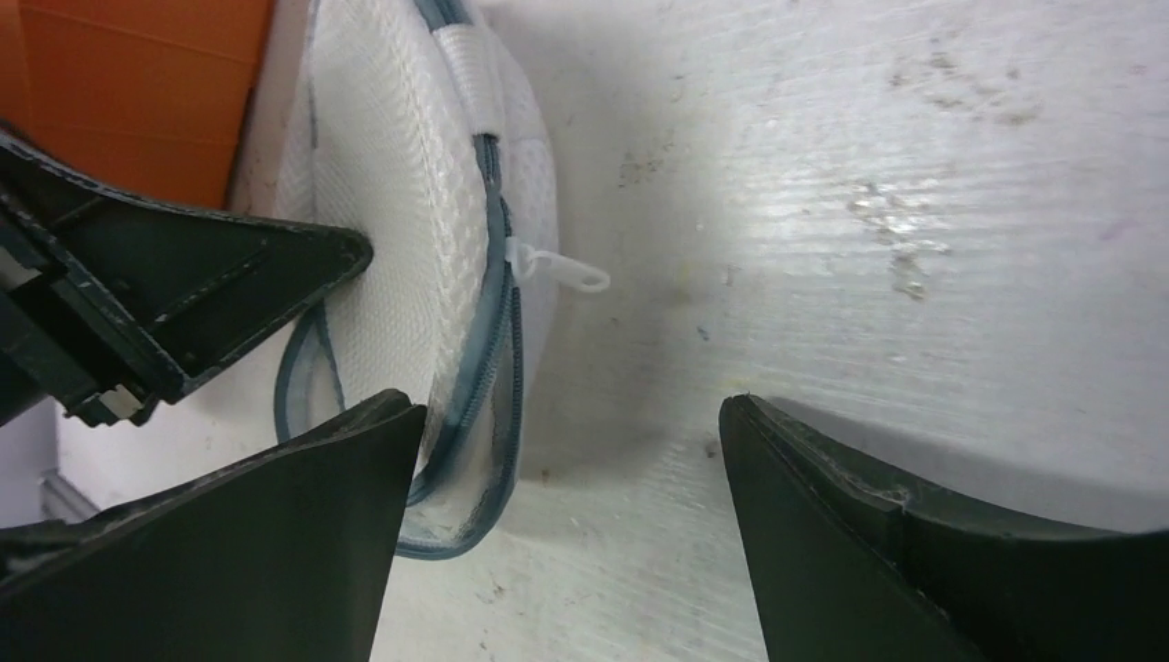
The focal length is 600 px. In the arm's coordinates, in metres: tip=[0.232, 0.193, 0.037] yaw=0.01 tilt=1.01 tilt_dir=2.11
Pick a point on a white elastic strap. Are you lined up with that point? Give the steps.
White elastic strap: at (570, 272)
Spot straight below the gripper: (640, 387)
Offset right in the picture ≈ -0.020 m
Offset up in the picture ≈ 0.033 m
Picture right, in the arm's axes = (cos(yaw), sin(yaw)) = (cos(0.01), sin(0.01)) = (1.000, 0.010)
Picture up, in the arm's axes = (-sin(yaw), cos(yaw)) = (-0.010, 1.000)
Move = offset right × picture right + offset up × picture up = -0.020 × (1.000, 0.010) + 0.033 × (-0.010, 1.000) = (-0.020, 0.033) m
New position = tip + move = (0.232, 0.193) + (-0.020, 0.033) = (0.212, 0.226) m
Distance to move = √((-0.020)² + 0.033²) = 0.039 m
Lined up (within 0.02 m)? 0.039 ≥ 0.02, so no
